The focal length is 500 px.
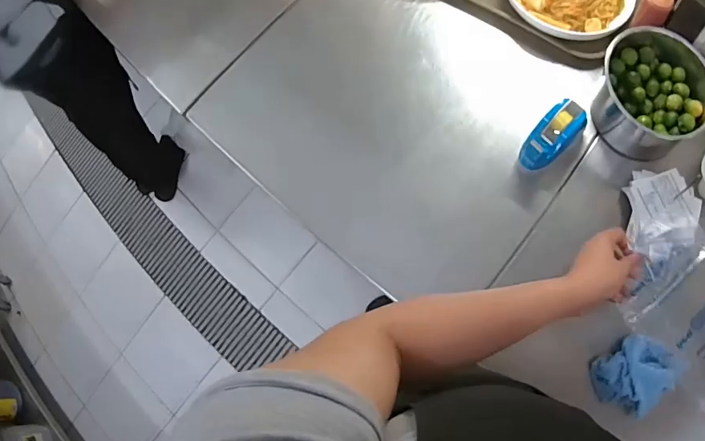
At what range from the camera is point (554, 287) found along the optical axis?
19.33 inches

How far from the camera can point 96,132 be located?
5.100 ft

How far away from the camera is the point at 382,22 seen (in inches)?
30.97

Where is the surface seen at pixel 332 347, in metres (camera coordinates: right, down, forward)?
(-0.018, 0.103, 0.394)

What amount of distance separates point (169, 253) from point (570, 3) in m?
1.509

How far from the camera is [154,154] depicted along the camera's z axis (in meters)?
1.584

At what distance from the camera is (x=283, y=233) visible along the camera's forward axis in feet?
5.133

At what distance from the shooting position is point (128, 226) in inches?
68.91

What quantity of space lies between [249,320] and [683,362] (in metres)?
1.349

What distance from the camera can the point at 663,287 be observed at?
0.534m

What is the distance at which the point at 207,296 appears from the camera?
165.1 cm

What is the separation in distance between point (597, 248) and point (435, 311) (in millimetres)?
230

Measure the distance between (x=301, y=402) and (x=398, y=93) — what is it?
59.8 centimetres

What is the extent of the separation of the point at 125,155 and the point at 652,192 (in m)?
1.613

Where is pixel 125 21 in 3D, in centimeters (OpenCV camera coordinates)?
(-50.3, -40.9, 92.3)

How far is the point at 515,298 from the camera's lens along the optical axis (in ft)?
1.565

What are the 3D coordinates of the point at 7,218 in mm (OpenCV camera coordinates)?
(-1604, 33, 1871)
